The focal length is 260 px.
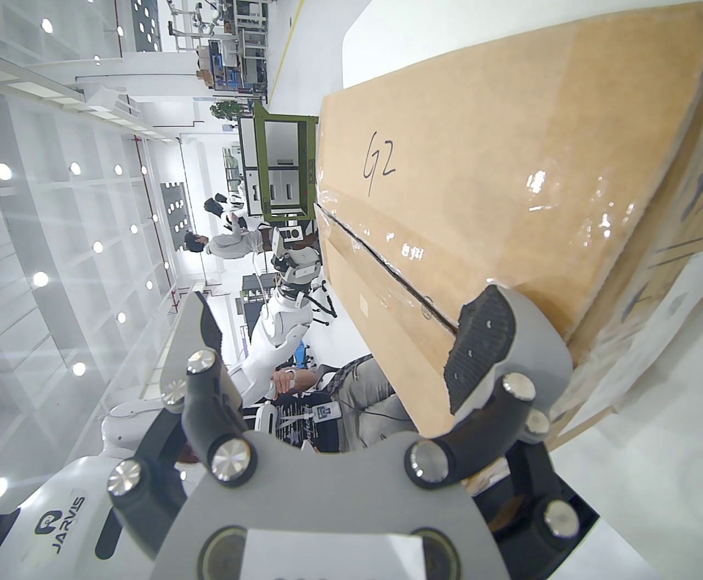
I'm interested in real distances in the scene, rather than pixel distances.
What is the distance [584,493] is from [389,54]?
2.160 feet

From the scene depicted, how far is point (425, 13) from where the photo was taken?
329 millimetres

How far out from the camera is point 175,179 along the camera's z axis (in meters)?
5.913

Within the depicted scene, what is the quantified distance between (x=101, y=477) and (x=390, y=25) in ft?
2.777

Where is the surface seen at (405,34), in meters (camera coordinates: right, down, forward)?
(0.100, -0.380, 0.381)

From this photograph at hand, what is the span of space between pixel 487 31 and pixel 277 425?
3.748ft

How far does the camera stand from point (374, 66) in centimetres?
48.4

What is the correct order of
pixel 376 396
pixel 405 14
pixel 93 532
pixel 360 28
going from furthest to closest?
pixel 376 396
pixel 360 28
pixel 405 14
pixel 93 532

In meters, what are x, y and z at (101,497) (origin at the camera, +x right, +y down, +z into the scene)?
(-0.330, 0.302, 0.323)

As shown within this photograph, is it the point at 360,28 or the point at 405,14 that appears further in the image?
the point at 360,28

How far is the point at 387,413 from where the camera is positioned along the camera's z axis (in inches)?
34.68

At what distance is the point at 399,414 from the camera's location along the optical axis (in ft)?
2.811

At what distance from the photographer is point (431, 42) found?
13.01 inches

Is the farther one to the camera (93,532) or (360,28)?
(360,28)

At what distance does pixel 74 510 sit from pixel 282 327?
1.297ft

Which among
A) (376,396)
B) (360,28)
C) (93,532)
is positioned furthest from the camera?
(376,396)

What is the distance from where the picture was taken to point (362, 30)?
1.665 ft

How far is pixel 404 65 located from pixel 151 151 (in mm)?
7243

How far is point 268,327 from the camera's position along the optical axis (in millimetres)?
558

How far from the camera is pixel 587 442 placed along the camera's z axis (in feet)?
0.724

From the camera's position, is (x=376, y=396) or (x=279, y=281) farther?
(x=376, y=396)

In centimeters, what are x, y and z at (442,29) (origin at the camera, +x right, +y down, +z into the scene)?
(13.0, -31.8, 30.9)

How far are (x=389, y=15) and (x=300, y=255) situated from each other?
1.431 feet
